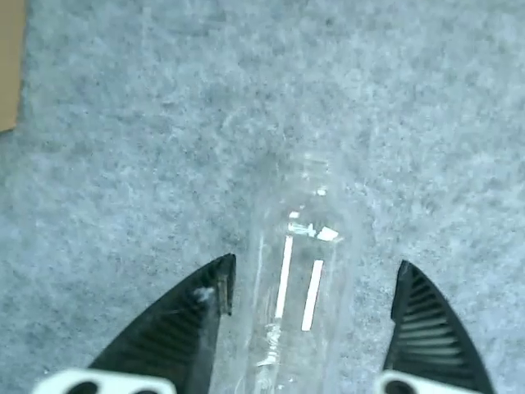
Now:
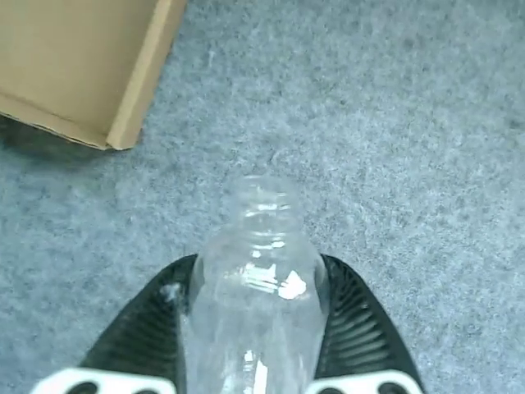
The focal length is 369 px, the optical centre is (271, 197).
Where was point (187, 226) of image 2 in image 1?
[116, 229]
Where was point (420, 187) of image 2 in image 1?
[460, 152]
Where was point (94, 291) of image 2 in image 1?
[17, 315]
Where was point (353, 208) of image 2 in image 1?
[354, 191]
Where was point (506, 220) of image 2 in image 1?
out of view
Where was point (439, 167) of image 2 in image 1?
[494, 115]
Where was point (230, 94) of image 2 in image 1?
[142, 27]
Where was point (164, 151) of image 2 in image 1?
[64, 127]
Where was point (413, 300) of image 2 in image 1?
hidden
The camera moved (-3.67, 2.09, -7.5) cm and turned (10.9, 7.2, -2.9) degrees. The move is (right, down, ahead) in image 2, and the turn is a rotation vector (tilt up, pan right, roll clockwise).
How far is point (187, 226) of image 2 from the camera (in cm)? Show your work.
Match in image 1: (116, 229)
Lens distortion: small
With the camera's turn undone = (116, 229) rotated by (-10.9, -7.2, 2.9) degrees = (48, 296)
Parallax in x = 48 − 187 = -139 px
Pixels from centre = 48 − 271 = -223 px
Depth = (focal length × move right − pixels from centre × move ahead) / parallax = (369 × (-3.67) − (-223) × (-7.5)) / (-139) = (-1354.23 − 1672.5) / (-139) = -3026.73 / (-139) = 21.8 cm
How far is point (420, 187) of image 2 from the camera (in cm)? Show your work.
Match in image 1: (460, 152)
Lens distortion: small
With the camera's turn undone = (460, 152) rotated by (-10.9, -7.2, 2.9) degrees = (404, 231)
Parallax in y = 231 − 187 = 44 px
Pixels from centre = 231 − 197 = 34 px
Depth = (focal length × move down − pixels from centre × move ahead) / parallax = (369 × 2.09 − 34 × (-7.5)) / 44 = (771.21 − (-255)) / 44 = 1026.21 / 44 = 23.3 cm
